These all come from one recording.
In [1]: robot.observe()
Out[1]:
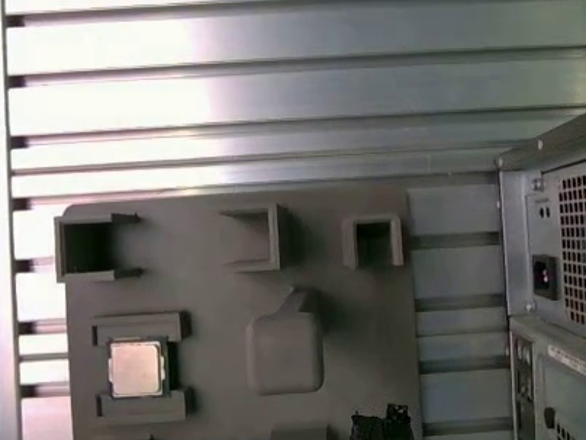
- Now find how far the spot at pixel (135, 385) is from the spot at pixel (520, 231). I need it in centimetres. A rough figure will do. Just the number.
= 25
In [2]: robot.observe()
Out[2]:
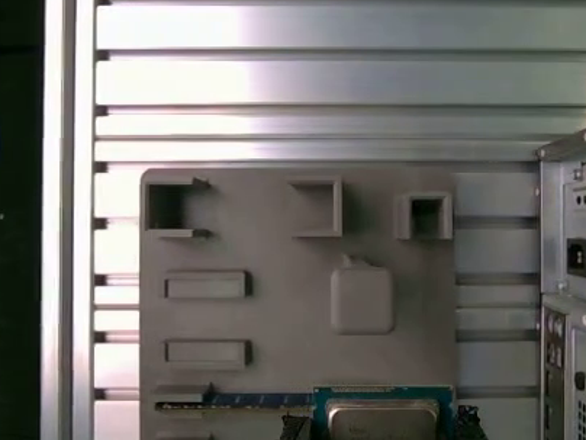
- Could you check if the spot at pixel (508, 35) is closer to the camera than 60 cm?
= yes
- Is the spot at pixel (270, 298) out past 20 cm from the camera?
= yes
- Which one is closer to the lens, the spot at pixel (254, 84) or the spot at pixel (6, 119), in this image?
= spot at pixel (254, 84)
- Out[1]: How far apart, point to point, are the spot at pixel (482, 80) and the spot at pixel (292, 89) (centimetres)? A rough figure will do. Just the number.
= 12
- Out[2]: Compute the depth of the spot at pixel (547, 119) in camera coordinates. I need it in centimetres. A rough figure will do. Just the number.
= 39
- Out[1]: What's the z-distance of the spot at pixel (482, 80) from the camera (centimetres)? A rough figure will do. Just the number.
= 36
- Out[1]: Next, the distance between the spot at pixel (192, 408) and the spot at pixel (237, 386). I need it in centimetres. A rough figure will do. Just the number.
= 3
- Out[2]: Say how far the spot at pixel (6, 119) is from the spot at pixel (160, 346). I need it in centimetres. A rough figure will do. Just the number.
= 111
